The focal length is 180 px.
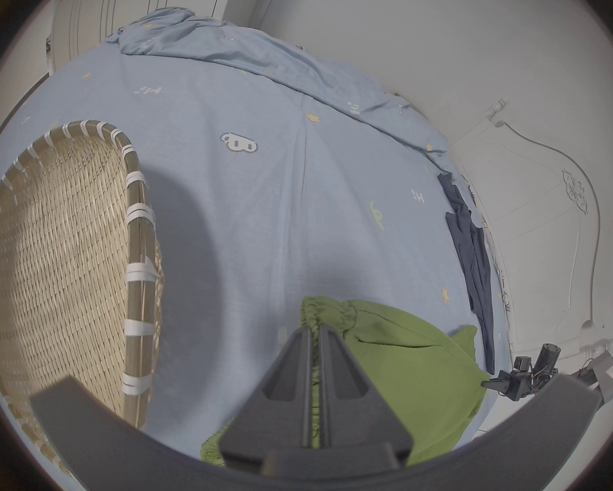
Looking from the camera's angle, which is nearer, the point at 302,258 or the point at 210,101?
the point at 302,258

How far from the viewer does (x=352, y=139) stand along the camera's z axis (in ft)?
1.124

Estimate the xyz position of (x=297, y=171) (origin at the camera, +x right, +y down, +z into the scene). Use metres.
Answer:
(-0.014, -0.103, 0.237)

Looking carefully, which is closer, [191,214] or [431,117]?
[191,214]

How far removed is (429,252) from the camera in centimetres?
31.8

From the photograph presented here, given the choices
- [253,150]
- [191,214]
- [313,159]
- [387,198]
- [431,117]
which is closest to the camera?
[191,214]

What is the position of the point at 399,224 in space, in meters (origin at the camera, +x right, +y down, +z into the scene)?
(0.172, -0.039, 0.300)

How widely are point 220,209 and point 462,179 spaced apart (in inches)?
46.33

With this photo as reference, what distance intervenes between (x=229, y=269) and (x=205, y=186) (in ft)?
0.316

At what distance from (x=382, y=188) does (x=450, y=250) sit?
0.261m

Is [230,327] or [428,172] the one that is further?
[428,172]

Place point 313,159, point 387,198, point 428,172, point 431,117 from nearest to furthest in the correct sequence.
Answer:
point 313,159 < point 387,198 < point 428,172 < point 431,117

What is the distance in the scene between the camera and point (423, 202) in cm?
38.7

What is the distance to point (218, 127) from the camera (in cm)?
20.8

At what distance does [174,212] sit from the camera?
15.0cm

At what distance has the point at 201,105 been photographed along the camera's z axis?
0.210m

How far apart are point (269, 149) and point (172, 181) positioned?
0.446 ft

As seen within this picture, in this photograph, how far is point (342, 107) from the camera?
378mm

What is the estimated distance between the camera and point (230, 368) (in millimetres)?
127

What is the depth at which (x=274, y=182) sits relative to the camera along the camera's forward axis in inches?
8.42

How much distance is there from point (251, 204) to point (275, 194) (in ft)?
0.111

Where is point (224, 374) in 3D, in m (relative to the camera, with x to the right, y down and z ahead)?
(-0.070, 0.110, 0.123)

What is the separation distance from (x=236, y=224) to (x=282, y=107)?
26.6 cm
